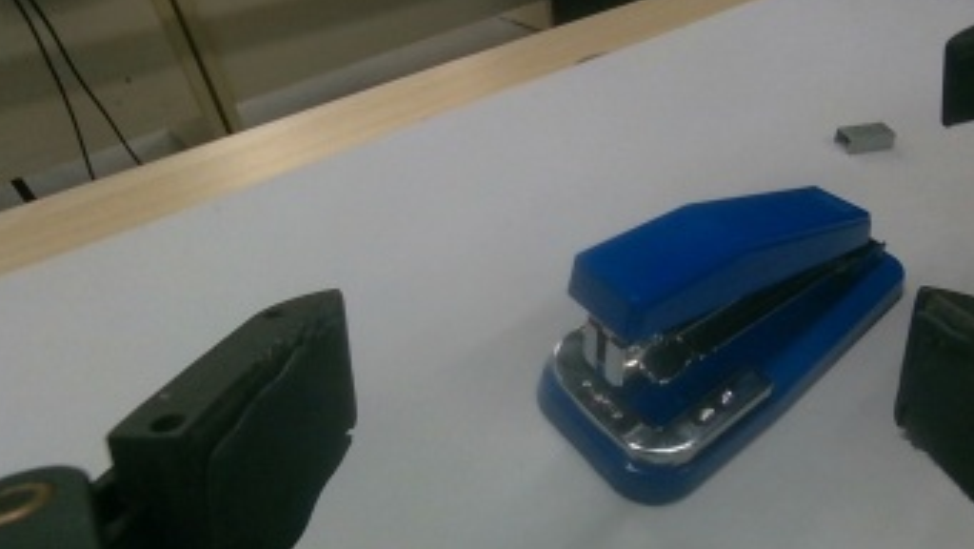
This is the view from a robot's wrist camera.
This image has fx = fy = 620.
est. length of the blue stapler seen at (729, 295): 11.3 cm.
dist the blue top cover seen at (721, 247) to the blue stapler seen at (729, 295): 1.4 cm.
